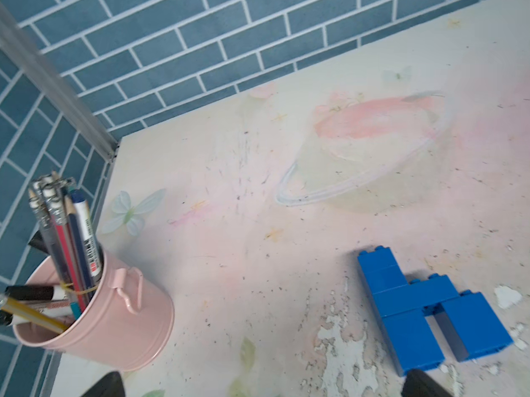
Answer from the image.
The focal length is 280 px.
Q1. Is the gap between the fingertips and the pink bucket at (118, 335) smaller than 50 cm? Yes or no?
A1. yes

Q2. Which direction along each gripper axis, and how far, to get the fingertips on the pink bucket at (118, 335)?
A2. 13.4 cm to the left, 12.7 cm down, 12.7 cm forward

